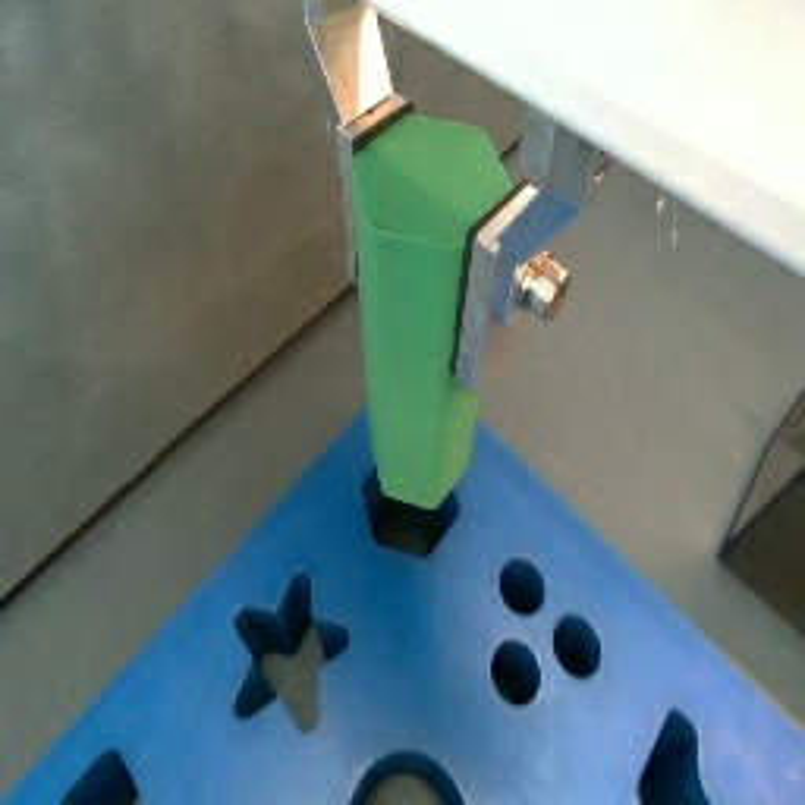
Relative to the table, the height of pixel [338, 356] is 0 mm.
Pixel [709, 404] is 0 mm above the table.
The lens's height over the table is 239 mm.
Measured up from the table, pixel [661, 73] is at 206 mm.
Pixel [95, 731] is 49 mm above the table.
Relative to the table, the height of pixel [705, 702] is 49 mm.
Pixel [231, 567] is 49 mm above the table.
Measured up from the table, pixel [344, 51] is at 180 mm.
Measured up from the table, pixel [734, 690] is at 49 mm.
